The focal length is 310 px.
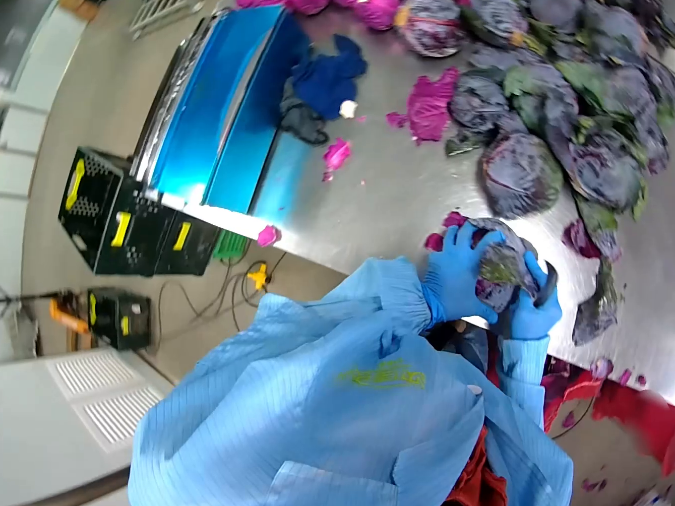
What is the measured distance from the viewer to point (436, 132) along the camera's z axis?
0.565 metres

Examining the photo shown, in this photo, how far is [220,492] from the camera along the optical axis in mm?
113

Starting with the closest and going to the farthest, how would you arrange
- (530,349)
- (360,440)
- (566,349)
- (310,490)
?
1. (310,490)
2. (360,440)
3. (530,349)
4. (566,349)

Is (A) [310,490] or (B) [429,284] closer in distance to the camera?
(A) [310,490]

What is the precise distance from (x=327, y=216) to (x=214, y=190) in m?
0.260

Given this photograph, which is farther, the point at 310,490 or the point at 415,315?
the point at 415,315

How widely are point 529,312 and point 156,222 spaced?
44.75 inches

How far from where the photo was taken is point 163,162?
59.4 centimetres

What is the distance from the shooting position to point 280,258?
1501 millimetres

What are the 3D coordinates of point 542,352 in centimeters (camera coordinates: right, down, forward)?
(29.3, 13.4, 34.9)

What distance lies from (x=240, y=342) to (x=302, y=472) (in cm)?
15.1

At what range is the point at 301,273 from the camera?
1.716 meters

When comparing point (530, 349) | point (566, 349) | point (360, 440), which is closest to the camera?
point (360, 440)

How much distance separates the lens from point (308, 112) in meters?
0.638

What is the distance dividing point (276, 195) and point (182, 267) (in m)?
0.765

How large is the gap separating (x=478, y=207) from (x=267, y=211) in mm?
445

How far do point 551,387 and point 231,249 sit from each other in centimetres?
144.3

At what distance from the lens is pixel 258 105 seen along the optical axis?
62.7 cm

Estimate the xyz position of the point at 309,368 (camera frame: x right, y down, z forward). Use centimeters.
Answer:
(-1.8, 8.0, 20.6)

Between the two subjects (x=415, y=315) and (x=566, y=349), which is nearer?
(x=415, y=315)

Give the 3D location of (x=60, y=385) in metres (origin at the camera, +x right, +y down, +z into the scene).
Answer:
(-1.523, 0.755, 1.085)

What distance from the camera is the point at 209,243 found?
50.36 inches

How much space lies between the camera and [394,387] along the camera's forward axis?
230 millimetres
